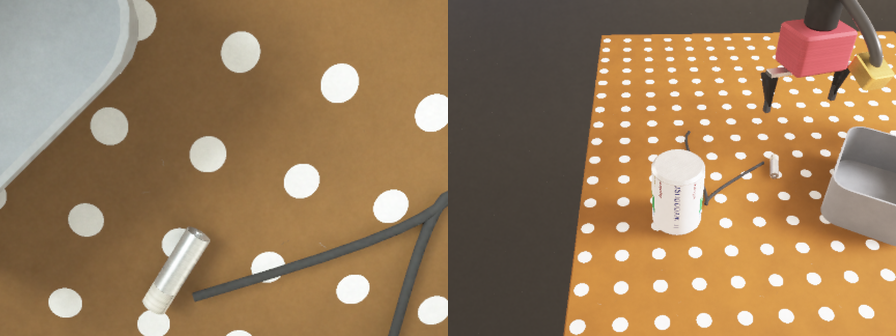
Query: Distance, the battery @ 175,270 to point 26,105?
[1] 22.4 centimeters
[2] 11.2 centimeters
[3] 5.6 centimeters
Result: [2]
Query: The battery @ 175,270: more than 20 centimeters from the lens or not?
[1] Yes
[2] No
Result: [1]
Query: What's the distance to point 26,105 from the camera position?
[1] 48.5 centimeters
[2] 22.7 centimeters
[3] 10.6 centimeters
Result: [2]
Query: Let me know the depth of point 222,213.
[1] 54.1 centimeters
[2] 5.8 centimeters
[3] 12.2 centimeters
[4] 25.7 centimeters
Result: [4]
Query: How far does point 316,15 lie from the point of view of this shot?
[1] 11.4 centimeters
[2] 50.2 centimeters
[3] 23.9 centimeters
[4] 105.3 centimeters
Result: [3]
Query: Depth reading at point 167,66?
[1] 13.8 centimeters
[2] 23.5 centimeters
[3] 8.1 centimeters
[4] 39.9 centimeters
Result: [2]
